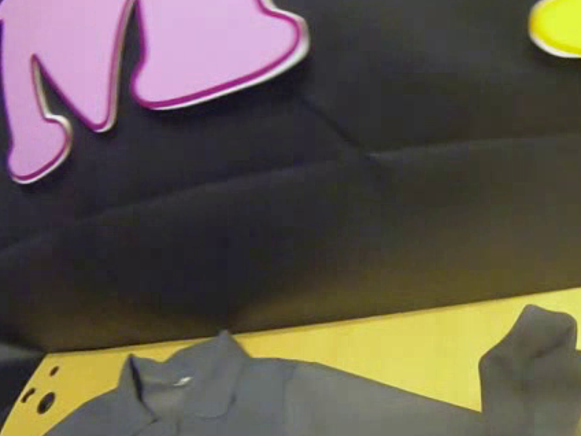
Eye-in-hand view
pixel (x=370, y=433) z-depth (inches): 12.3
depth of pixel (x=319, y=133) (inches): 13.8
line length pixel (x=319, y=133) to pixel (x=551, y=100) (inches): 7.2
nearest pick (pixel (x=551, y=100), pixel (x=570, y=217)): pixel (x=551, y=100)
